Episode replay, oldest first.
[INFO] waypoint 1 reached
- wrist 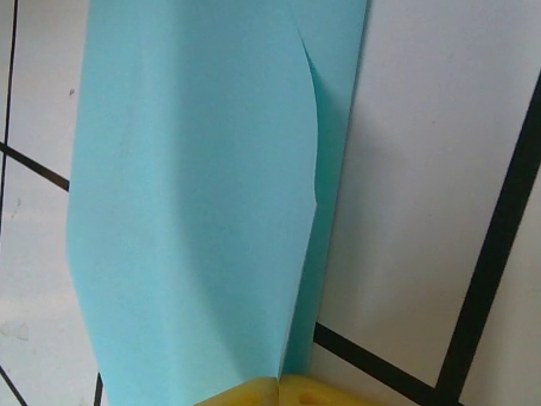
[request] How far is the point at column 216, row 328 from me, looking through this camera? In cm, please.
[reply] That's 10.2 cm.
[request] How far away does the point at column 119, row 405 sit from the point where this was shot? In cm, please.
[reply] Close to 13.6 cm.
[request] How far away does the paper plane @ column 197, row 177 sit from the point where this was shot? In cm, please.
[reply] About 10.3 cm.
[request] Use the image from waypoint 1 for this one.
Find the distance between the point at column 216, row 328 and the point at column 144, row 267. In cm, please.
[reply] My estimate is 3.3 cm.
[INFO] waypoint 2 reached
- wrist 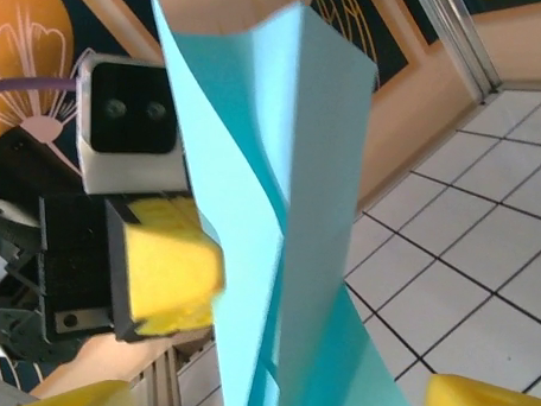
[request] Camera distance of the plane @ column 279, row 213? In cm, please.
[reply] Roughly 11.8 cm.
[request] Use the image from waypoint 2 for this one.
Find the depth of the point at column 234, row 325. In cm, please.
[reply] The depth is 13.7 cm.
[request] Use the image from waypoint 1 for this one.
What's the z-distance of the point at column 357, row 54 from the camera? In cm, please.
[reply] 8.3 cm or so.
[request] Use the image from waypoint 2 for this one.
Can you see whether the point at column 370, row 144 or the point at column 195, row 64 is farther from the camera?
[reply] The point at column 370, row 144, it's more distant.
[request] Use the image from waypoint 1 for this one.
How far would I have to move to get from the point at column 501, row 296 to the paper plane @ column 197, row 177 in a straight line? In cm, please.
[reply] Somewhere around 6.4 cm.
